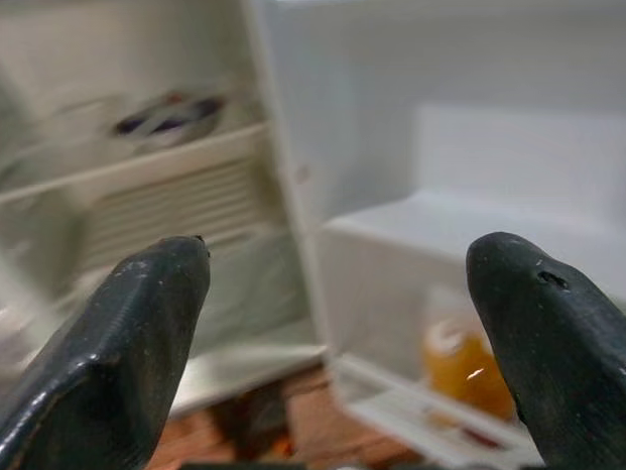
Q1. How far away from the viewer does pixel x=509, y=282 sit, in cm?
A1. ~8.3 cm

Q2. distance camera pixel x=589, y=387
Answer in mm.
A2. ~62 mm

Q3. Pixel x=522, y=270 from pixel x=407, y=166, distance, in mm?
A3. ~295 mm

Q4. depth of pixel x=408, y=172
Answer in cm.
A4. ~36.5 cm

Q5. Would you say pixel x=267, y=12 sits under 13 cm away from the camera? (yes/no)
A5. no

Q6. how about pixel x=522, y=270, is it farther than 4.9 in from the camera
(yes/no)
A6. no

